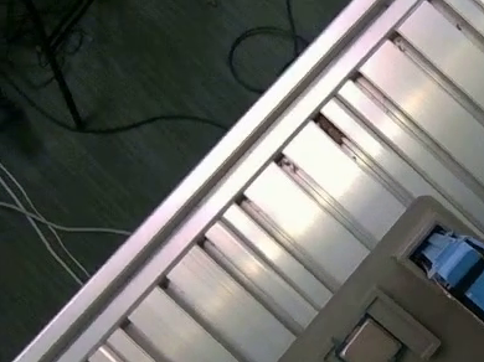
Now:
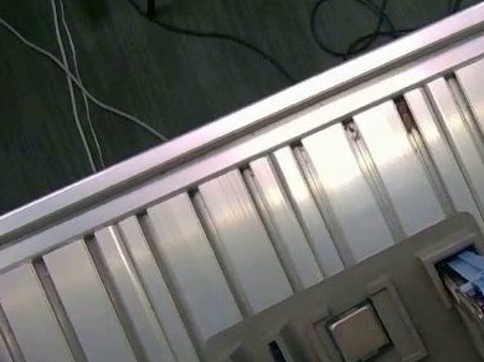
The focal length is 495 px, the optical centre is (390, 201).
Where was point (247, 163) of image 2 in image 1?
[203, 235]
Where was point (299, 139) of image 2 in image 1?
[242, 193]
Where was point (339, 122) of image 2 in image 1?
[272, 161]
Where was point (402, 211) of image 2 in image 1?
[366, 220]
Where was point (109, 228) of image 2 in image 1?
[101, 349]
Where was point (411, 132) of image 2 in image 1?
[342, 142]
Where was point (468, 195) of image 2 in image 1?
[420, 179]
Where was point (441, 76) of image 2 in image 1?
[348, 79]
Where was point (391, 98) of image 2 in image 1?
[311, 119]
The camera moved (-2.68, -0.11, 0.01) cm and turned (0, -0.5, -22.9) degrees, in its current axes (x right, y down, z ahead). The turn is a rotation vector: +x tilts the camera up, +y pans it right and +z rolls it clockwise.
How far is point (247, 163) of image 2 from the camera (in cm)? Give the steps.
Match in image 1: (203, 235)
Lens distortion: small
Corrected for the turn = (203, 235) rotated by (0, 0.5, 22.9) degrees = (209, 161)
Shift in x = 209 - 247 = -38 px
Pixels from centre = 209 - 390 = -181 px
Depth = (focal length · move right - pixels from centre · move ahead) / shift = (495 · (-2.68) - (-181) · 0.01) / (-38) = (-1326.6 - (-1.81)) / (-38) = -1324.79 / (-38) = 34.9 cm
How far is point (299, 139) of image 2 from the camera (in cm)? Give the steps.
Match in image 1: (242, 193)
Lens distortion: small
Corrected for the turn = (242, 193) rotated by (0, 0.5, 22.9) degrees = (261, 137)
Shift in x = 261 - 299 = -38 px
Pixels from centre = 261 - 390 = -129 px
Depth = (focal length · move right - pixels from centre · move ahead) / shift = (495 · (-2.68) - (-129) · 0.01) / (-38) = (-1326.6 - (-1.29)) / (-38) = -1325.31 / (-38) = 34.9 cm
